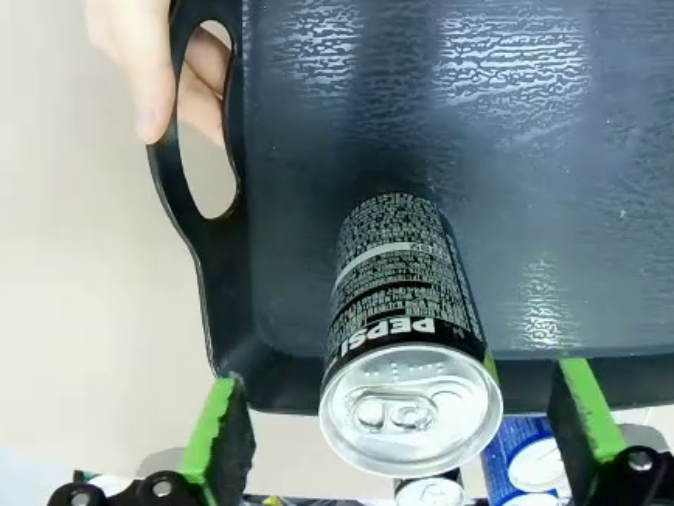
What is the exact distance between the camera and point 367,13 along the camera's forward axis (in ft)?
0.87

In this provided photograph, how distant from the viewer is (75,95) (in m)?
0.40

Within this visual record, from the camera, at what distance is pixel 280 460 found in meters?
0.54

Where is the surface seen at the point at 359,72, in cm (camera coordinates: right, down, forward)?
(1.1, -9.3, 28.0)

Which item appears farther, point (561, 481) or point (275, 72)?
point (561, 481)

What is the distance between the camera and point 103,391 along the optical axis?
1.708 ft

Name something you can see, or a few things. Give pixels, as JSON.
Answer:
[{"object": "Pepsi can", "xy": [399, 317]}]

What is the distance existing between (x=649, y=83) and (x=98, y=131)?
38.8 cm

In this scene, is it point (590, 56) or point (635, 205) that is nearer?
point (590, 56)

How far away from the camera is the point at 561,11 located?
25.7 centimetres

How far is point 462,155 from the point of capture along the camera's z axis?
299 millimetres

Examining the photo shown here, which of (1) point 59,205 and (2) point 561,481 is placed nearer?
(2) point 561,481

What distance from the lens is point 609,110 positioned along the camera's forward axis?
11.04 inches

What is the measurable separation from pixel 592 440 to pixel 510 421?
0.28m

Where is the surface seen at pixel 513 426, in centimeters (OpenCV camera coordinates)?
(11.9, 11.9, 35.8)

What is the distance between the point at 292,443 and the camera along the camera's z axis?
53.0 cm

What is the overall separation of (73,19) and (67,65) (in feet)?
0.12

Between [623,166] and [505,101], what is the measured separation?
3.30 inches
